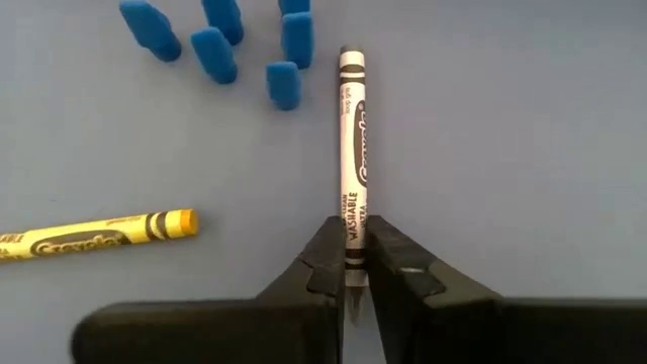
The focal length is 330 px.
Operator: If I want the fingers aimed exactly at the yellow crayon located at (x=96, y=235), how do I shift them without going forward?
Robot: 80 mm to the left, then 5 mm up
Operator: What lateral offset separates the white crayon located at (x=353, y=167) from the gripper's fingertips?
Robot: 1 mm to the left
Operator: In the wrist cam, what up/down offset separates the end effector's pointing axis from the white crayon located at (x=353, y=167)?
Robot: 23 mm up
